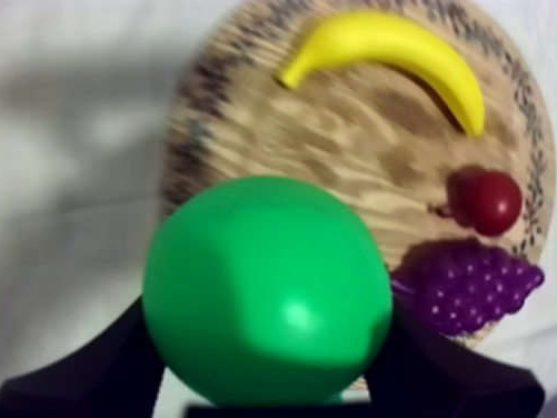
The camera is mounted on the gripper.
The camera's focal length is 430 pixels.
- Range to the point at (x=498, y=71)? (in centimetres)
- 30.6 centimetres
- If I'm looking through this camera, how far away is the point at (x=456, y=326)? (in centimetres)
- 28.8 centimetres
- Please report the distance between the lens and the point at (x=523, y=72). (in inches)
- 12.1 inches
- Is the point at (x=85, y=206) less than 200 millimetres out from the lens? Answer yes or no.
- no
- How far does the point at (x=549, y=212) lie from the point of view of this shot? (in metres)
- 0.333 metres
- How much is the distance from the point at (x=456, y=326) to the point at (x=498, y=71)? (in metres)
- 0.204 metres
